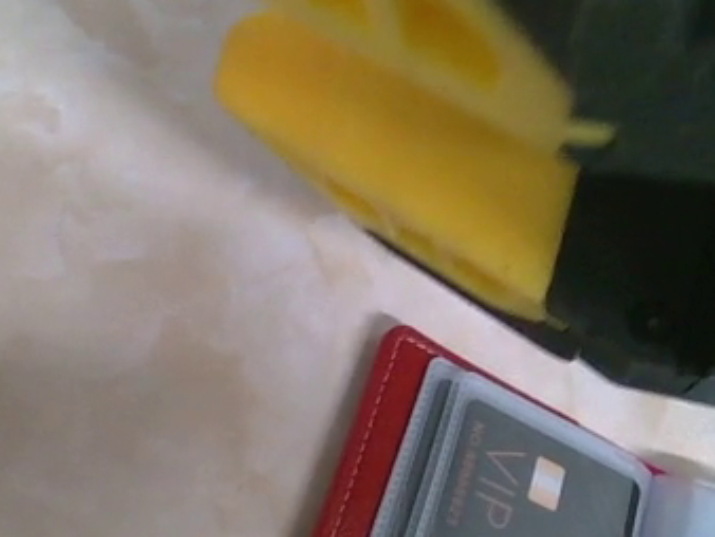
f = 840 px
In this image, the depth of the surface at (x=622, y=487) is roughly 0.21 m.
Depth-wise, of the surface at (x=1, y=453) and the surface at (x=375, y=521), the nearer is the surface at (x=1, y=453).
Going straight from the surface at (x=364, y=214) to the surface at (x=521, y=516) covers 0.10 m.
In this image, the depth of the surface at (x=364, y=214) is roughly 0.13 m.
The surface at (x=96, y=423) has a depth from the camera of 0.17 m.
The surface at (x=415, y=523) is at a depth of 0.18 m.
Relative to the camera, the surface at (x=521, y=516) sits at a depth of 0.19 m.
